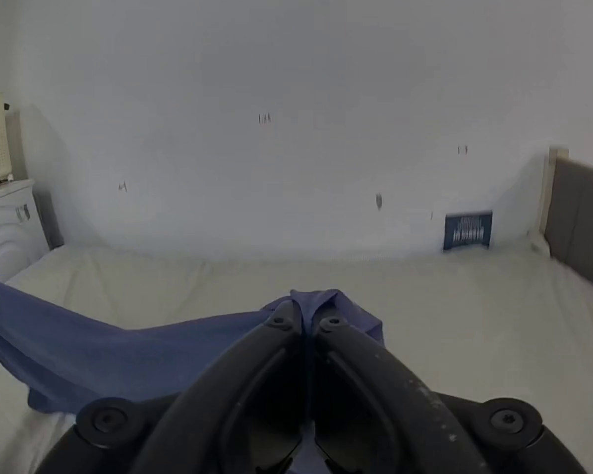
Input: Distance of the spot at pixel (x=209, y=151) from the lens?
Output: The spot at pixel (x=209, y=151) appears at a camera distance of 86.8 centimeters.
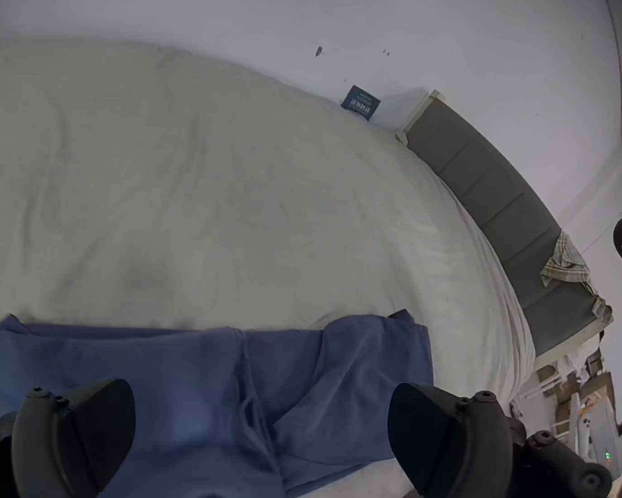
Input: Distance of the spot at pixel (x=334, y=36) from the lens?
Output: The spot at pixel (x=334, y=36) appears at a camera distance of 80.8 centimeters.
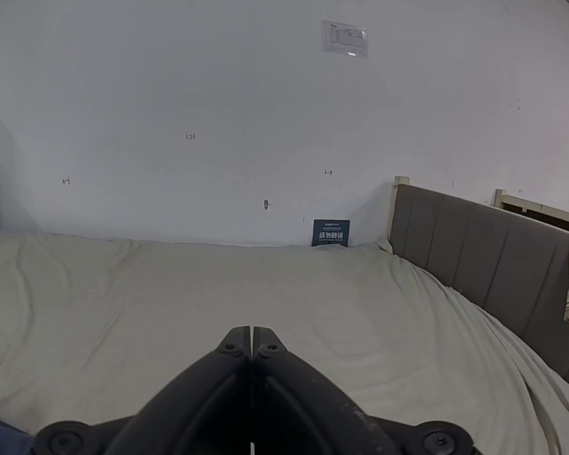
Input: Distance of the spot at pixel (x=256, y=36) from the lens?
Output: The spot at pixel (x=256, y=36) appears at a camera distance of 97.2 centimeters.
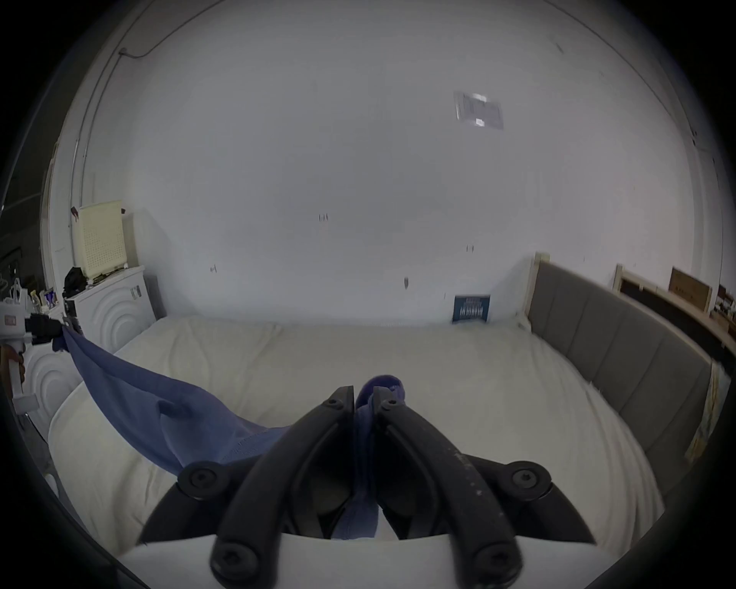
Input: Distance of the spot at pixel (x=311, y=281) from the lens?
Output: The spot at pixel (x=311, y=281) appears at a camera distance of 93.5 centimeters.
